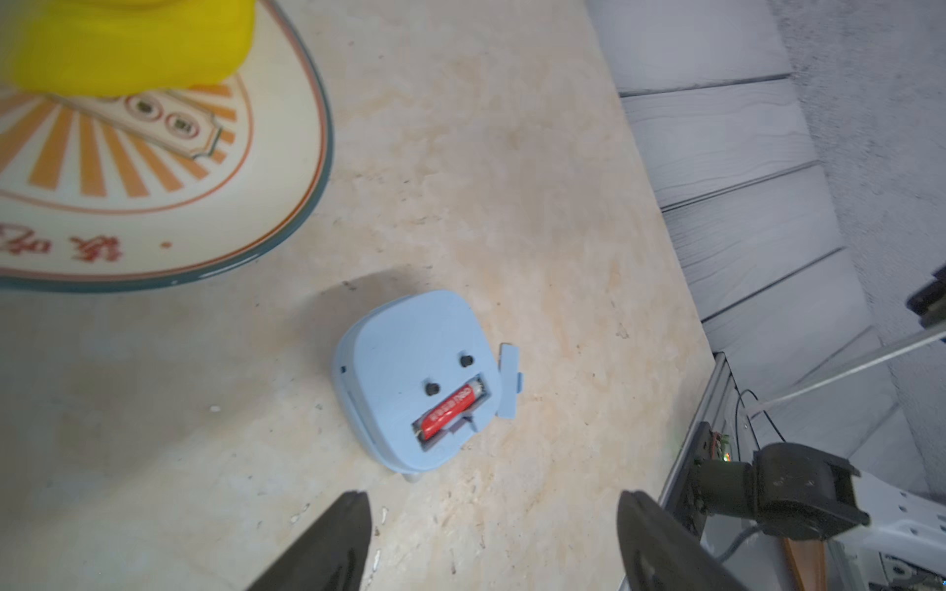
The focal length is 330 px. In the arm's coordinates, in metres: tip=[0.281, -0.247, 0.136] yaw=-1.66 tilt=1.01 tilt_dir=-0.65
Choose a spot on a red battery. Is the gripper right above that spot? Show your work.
Red battery: pixel (452, 406)
Where the gripper would land: (341, 469)
Error right in the picture ~ 0.049 m
Error up in the picture ~ 0.033 m
Picture right, in the arm's axes = (cos(yaw), sin(yaw)) = (cos(-1.66), sin(-1.66)) = (-0.089, -0.996)
Picture up, in the arm's axes = (-sin(yaw), cos(yaw)) = (0.996, -0.089)
Move = error right * picture right + error up * picture up = 0.049 * (-0.089, -0.996) + 0.033 * (0.996, -0.089) = (0.029, -0.052) m
New position = tip + move = (0.281, -0.247) + (0.029, -0.052) = (0.310, -0.299) m
Length of the move = sqrt(0.029**2 + (-0.052)**2) = 0.060 m
Lined up (within 0.02 m)? 0.060 >= 0.02, so no
